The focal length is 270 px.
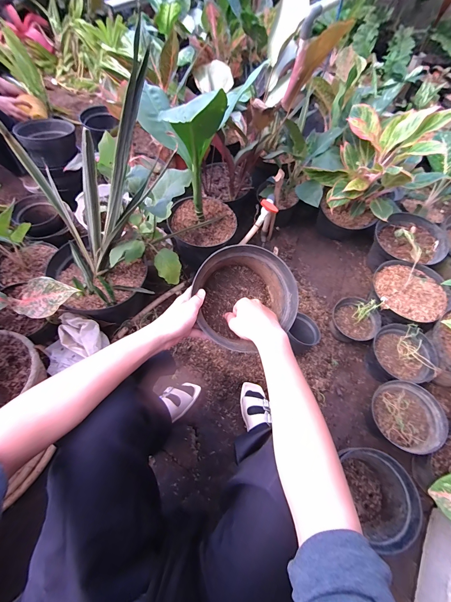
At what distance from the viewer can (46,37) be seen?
5.117 feet

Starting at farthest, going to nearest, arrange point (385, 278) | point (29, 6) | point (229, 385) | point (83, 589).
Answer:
point (29, 6)
point (385, 278)
point (229, 385)
point (83, 589)

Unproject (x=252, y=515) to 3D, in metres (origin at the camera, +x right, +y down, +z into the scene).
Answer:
(0.036, 0.283, 0.353)

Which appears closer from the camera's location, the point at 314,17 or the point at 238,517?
the point at 238,517

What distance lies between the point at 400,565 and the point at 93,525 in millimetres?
784

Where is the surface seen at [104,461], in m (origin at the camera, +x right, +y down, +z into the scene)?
(-0.147, 0.195, 0.325)

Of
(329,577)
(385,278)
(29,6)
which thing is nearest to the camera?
(329,577)

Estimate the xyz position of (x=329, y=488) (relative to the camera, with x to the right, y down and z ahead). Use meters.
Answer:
(0.107, 0.193, 0.276)

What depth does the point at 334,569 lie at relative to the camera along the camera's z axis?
21.7 cm

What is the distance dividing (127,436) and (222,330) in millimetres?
221

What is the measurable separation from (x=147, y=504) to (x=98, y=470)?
0.143 meters

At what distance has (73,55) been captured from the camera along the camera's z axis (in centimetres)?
158.4

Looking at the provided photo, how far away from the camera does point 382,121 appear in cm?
89.8

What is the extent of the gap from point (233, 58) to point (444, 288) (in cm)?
136.3

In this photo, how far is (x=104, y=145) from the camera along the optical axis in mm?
659

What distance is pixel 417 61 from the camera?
1672mm

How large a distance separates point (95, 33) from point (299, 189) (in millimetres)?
1622

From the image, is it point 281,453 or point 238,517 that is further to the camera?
point 238,517

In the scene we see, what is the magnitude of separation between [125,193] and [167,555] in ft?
2.644

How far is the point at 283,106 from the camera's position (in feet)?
2.498

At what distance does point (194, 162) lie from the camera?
77.0cm

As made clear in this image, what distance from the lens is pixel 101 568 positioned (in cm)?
33.3
